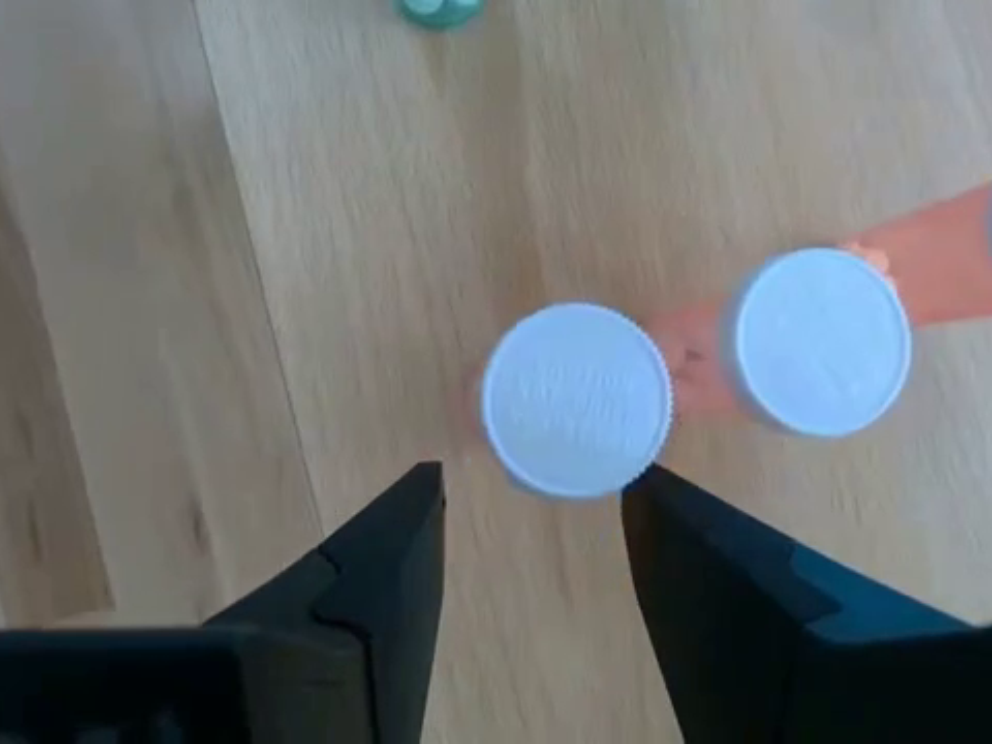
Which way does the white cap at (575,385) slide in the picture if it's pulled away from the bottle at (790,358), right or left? Left.
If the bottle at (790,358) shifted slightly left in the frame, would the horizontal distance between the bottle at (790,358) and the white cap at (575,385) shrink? Yes.
